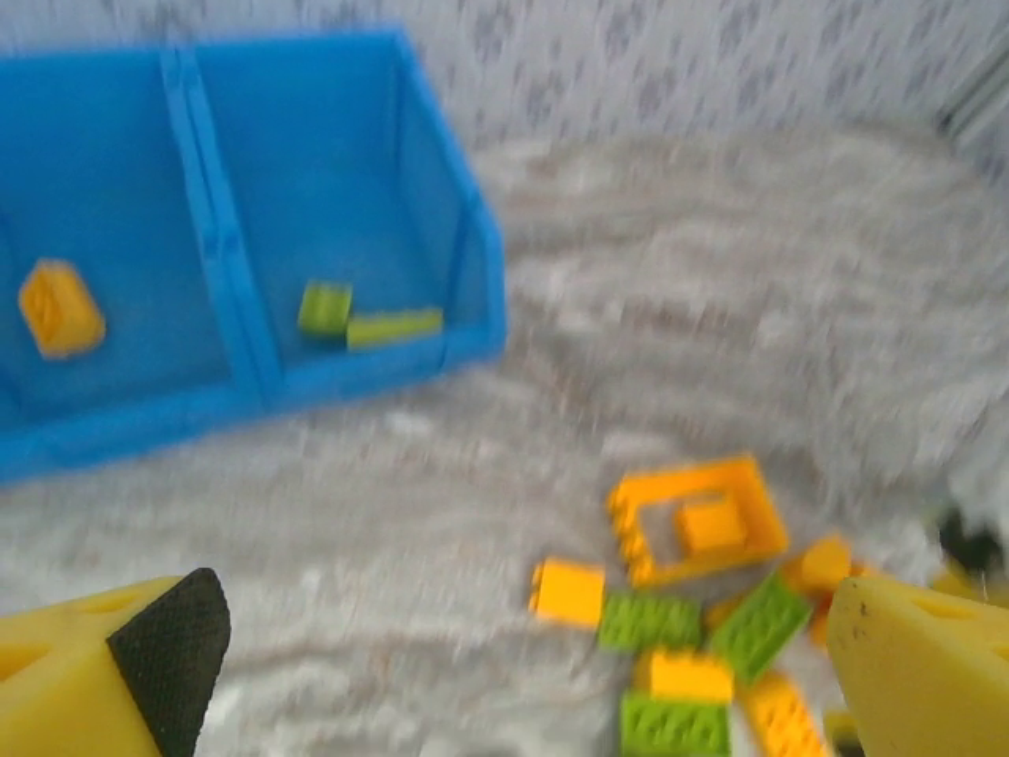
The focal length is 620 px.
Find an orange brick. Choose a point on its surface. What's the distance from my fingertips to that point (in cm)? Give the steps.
Where the fingertips would meet: pixel (520, 612), depth ≈ 9.3 cm
Orange brick: pixel (60, 306), depth ≈ 37.9 cm
Forward = object depth − fingertip depth = 37.9 − 9.3 = 28.6 cm
Right of the fingertips ≈ -28.1 cm
Down from the fingertips ≈ -8.0 cm
Distance = √(forward² + right² + down²) = √(28.6² + (-28.1)² + (-8.0)²) = 40.9 cm
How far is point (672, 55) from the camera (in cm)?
55.2
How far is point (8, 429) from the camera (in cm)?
34.9
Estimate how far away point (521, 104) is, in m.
0.550
